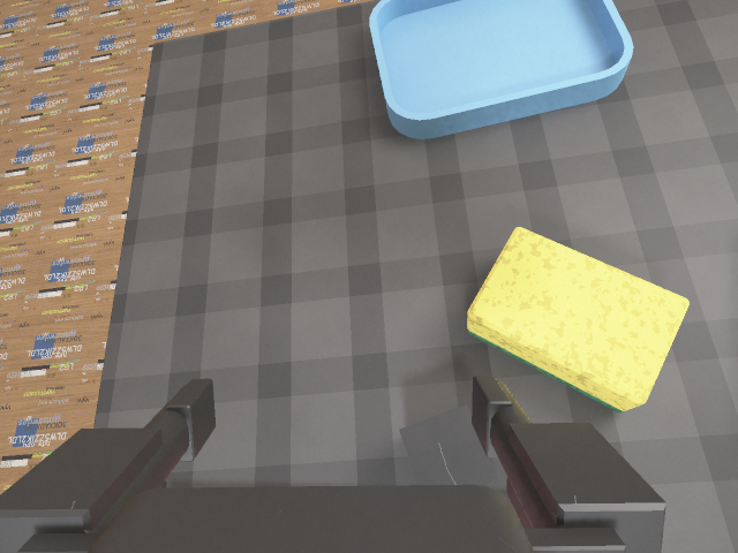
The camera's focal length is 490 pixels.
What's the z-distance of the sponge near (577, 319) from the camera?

Looks like 0.231m.

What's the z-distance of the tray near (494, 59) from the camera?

Looks like 0.337m.

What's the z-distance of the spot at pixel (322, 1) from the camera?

Looks like 1.342m.

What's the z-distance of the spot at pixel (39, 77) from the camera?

Looks like 1.422m.

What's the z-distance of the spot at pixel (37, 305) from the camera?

Looks like 1.119m.

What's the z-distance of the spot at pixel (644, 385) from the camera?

Looks like 0.215m.

